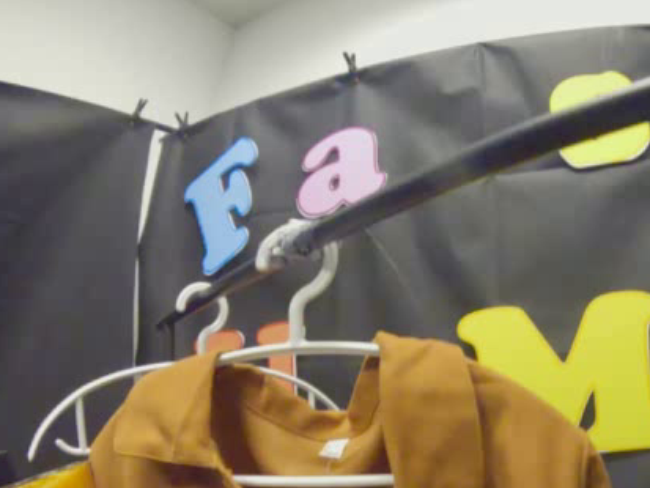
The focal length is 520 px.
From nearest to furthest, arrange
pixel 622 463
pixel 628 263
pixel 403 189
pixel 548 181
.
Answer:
pixel 403 189 → pixel 622 463 → pixel 628 263 → pixel 548 181

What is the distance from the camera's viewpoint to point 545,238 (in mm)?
826

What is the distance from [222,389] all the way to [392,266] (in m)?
0.60

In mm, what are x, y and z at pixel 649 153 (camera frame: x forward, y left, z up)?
(810, -589, 228)

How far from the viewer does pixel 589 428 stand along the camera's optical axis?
0.67 m

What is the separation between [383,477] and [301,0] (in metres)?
2.27

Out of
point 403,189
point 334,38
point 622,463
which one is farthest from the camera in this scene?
point 334,38

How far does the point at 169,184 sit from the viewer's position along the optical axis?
1323mm

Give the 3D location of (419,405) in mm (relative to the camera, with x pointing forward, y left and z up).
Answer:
(269, -51, -104)

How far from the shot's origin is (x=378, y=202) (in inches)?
10.73

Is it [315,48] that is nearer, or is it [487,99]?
[487,99]

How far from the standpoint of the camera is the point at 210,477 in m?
0.30

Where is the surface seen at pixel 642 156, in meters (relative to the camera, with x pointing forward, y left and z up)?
(0.814, -0.576, 0.219)

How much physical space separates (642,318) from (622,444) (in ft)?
0.80

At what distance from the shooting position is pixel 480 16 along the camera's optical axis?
4.890 ft

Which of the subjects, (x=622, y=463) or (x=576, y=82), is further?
(x=576, y=82)

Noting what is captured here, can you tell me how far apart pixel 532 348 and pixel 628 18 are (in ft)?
3.60

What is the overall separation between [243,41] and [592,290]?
1979 mm

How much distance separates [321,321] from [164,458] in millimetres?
664

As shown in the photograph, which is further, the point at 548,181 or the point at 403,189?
the point at 548,181

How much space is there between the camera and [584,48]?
0.97 meters

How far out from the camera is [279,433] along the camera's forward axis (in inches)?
12.85

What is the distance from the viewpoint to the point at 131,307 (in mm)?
1176
